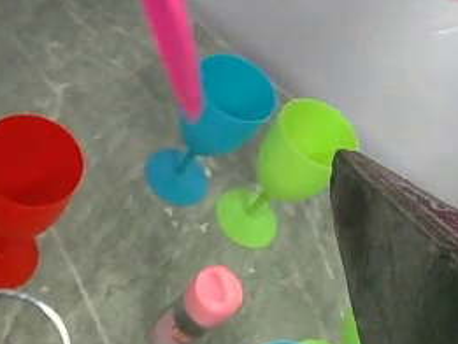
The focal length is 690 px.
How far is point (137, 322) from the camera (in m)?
0.646
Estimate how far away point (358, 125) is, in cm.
93.5
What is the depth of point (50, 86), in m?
0.797
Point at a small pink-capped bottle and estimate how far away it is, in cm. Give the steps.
Pixel: (211, 301)
Edges: (178, 299), (211, 330)
Apparent span = sqrt((211 - 178)^2 + (330 - 299)^2) = 45 px
Actual span: about 3.6 cm
Distance = focal length * actual span / apparent span = 690 * 3.6 / 45 = 55.2 cm
